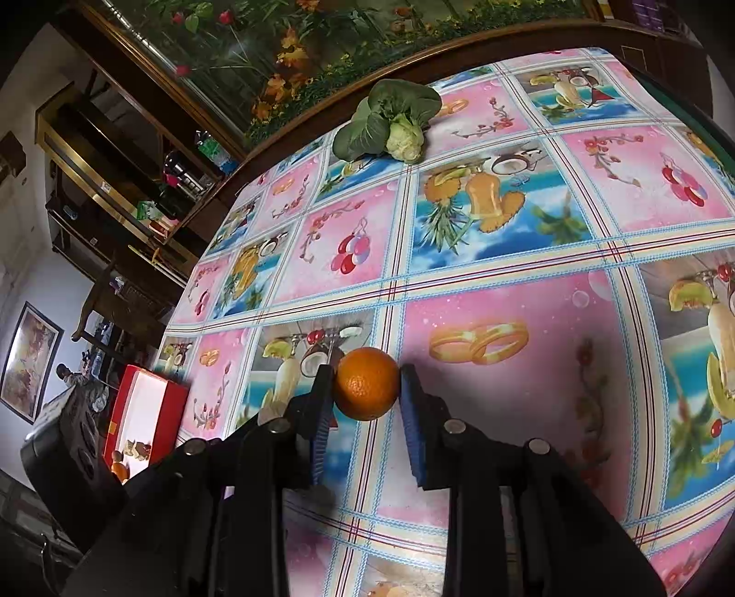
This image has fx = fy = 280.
The actual distance between pixel (379, 397) and pixel (416, 312) is close to 2.9 inches.
Along the camera's viewing axis, pixel (482, 278) is 6.0 inches out.
Of pixel (264, 179) and pixel (379, 397), the more remote from the camera is pixel (264, 179).
Comparing pixel (130, 360) with pixel (357, 367), the nearer to the camera is pixel (357, 367).
The range from the camera to pixel (249, 231) is 16.6 inches.
